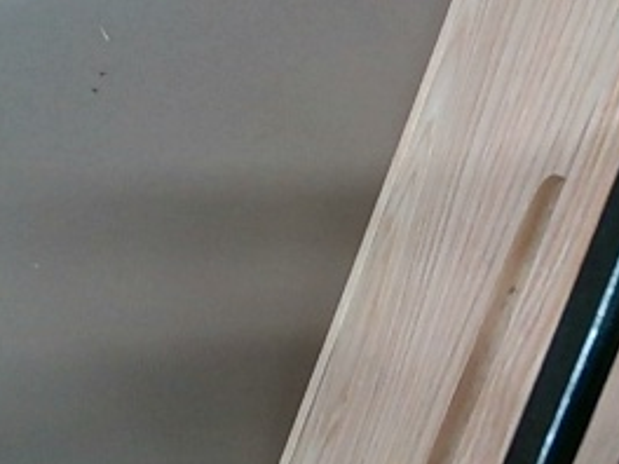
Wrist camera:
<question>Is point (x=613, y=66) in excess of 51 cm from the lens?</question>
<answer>No</answer>
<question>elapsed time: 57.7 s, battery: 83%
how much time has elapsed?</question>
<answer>57.7 s</answer>
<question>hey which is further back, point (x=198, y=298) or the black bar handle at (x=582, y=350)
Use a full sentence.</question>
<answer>When point (x=198, y=298) and the black bar handle at (x=582, y=350) are compared by camera distance, the farther is point (x=198, y=298).</answer>
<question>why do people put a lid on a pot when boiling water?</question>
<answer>it keeps the heat in so the water boils faster.</answer>
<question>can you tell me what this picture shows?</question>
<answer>a close, tilted view of a light wood surface with a long groove in it and a shiny black bar beside it, next to a plain grey surface.</answer>
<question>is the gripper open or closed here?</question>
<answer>can't tell, no gripper fingers are clearly visible</answer>
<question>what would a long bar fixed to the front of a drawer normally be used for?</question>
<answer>pulling it open</answer>
